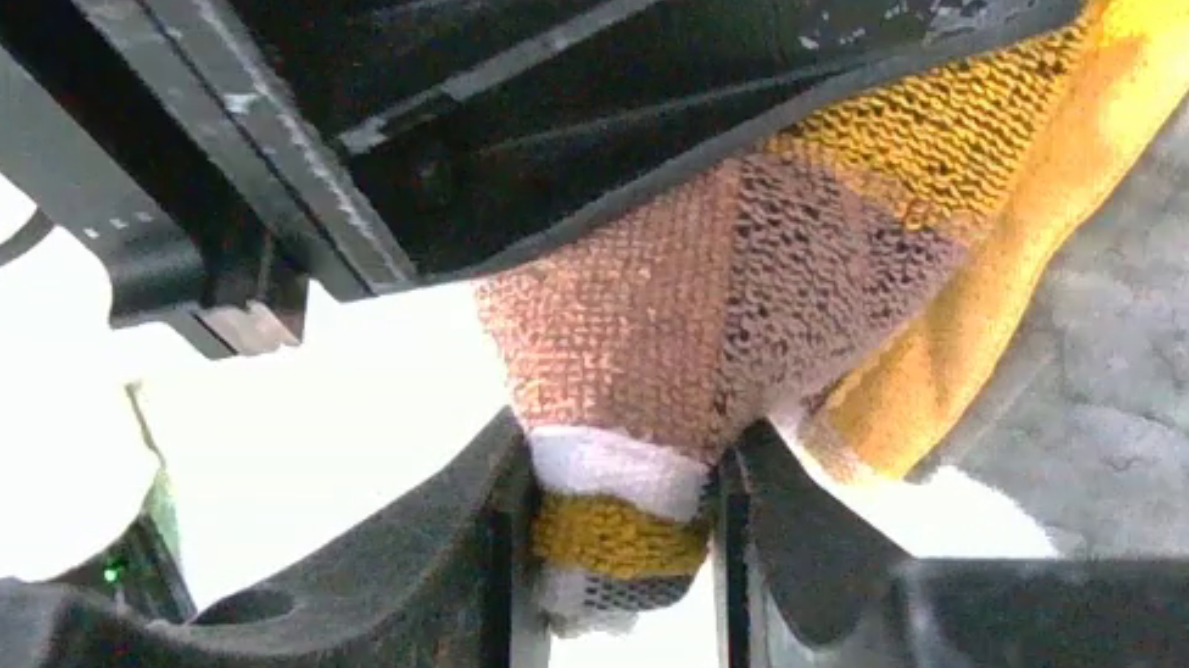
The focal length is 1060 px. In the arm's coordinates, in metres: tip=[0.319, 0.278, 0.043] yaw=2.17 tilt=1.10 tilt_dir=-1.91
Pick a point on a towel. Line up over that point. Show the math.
Towel: at (805, 291)
Spot straight below the gripper: (812, 391)
Gap right in the image ≈ 0.033 m
Gap up in the image ≈ 0.020 m
Image right, in the arm's axes = (cos(yaw), sin(yaw)) = (cos(2.17), sin(2.17)) = (-0.564, 0.826)
Image up, in the arm's axes = (-sin(yaw), cos(yaw)) = (-0.826, -0.564)
Move = gap right · image right + gap up · image up = 0.033 · (-0.564, 0.826) + 0.020 · (-0.826, -0.564) = (-0.035, 0.016) m
Target = tip + move = (0.319, 0.278) + (-0.035, 0.016) = (0.284, 0.294) m
Distance to move = √((-0.035)² + 0.016²) = 0.038 m
Lined up already (within 0.02 m)? 0.038 ≥ 0.02, so no
